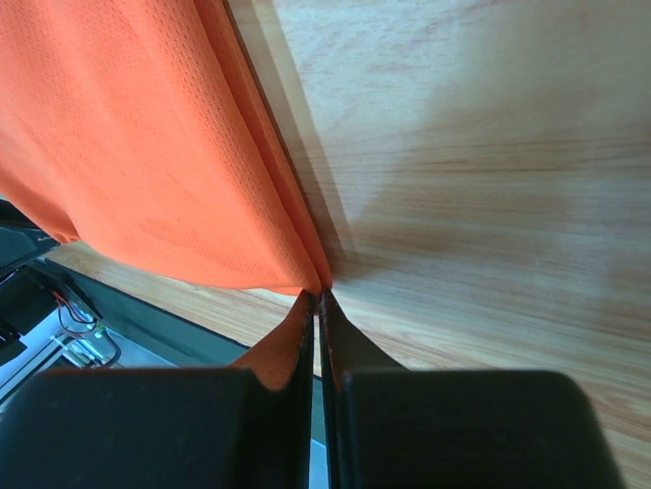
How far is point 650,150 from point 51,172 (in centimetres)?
23.8

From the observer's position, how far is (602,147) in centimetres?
7.0

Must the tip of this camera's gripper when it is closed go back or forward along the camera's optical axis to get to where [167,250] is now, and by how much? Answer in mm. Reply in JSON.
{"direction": "forward", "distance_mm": 38}

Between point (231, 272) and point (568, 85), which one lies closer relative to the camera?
point (568, 85)

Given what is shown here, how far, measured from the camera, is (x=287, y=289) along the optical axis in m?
0.15

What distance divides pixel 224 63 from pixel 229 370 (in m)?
0.09

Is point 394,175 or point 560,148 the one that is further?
point 394,175

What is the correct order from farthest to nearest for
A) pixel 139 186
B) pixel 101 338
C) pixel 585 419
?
pixel 101 338
pixel 139 186
pixel 585 419

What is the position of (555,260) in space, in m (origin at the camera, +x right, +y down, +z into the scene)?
(0.055, 0.004, 0.091)

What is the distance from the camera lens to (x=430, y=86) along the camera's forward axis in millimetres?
79

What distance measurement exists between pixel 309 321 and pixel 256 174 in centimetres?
4.5

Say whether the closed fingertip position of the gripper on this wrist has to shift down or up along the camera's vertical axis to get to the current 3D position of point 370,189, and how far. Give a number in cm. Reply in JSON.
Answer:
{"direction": "up", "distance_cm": 3.5}

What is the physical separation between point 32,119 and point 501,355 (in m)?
0.21

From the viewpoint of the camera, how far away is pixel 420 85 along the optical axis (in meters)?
0.08

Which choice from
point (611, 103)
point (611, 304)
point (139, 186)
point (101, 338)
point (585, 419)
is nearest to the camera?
point (585, 419)

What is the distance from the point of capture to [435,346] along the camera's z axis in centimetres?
14.4

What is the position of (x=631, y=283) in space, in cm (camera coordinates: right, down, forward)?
(6.8, 0.9, 8.5)

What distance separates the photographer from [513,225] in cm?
9.1

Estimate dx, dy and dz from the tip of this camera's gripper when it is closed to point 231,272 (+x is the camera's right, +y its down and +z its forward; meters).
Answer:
(-0.036, -0.008, 0.014)

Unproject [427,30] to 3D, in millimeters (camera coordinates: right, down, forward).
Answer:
(20, -39, 72)

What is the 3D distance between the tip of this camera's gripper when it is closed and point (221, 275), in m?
0.05

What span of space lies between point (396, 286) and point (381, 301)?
0.01 metres

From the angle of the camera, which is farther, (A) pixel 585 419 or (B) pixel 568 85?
(B) pixel 568 85

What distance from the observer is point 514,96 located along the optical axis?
0.07m

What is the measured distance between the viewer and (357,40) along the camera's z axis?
0.08 meters

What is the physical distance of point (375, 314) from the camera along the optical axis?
0.15m

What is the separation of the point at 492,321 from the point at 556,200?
0.161 ft
